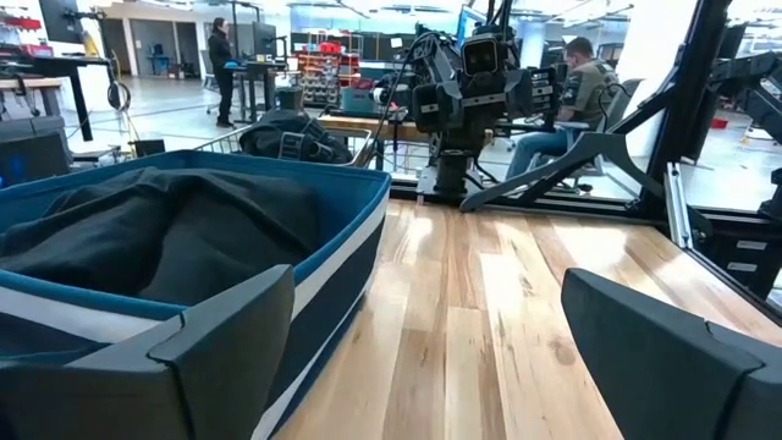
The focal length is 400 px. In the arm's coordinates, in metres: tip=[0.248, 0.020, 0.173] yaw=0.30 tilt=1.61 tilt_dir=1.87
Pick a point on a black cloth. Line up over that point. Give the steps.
Black cloth: at (208, 237)
Spot straight below the gripper: below the image
Gap right in the image: about -0.158 m
Gap up in the image: about 0.204 m
Image right, in the arm's axes = (cos(yaw), sin(yaw)) = (cos(0.30), sin(0.30)) = (0.955, 0.296)
Image up, in the arm's axes = (-sin(yaw), cos(yaw)) = (-0.296, 0.955)
Move = gap right * image right + gap up * image up = -0.158 * (0.955, 0.296) + 0.204 * (-0.296, 0.955) = (-0.211, 0.148) m
Goal = tip + move = (0.248, 0.020) + (-0.211, 0.148) = (0.037, 0.168) m
Distance to move = sqrt((-0.211)^2 + 0.148^2) = 0.258 m
Lined up before moving (within 0.02 m)? 0.258 >= 0.02, so no
